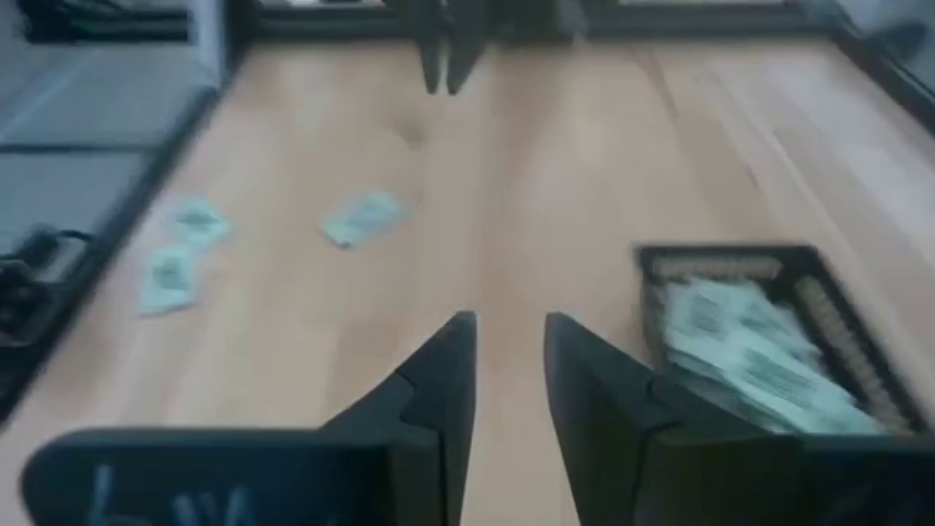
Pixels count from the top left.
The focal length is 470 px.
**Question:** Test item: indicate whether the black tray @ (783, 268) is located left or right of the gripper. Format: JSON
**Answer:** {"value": "right"}

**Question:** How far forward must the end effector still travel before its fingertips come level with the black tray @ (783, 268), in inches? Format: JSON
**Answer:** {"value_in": 7.0}

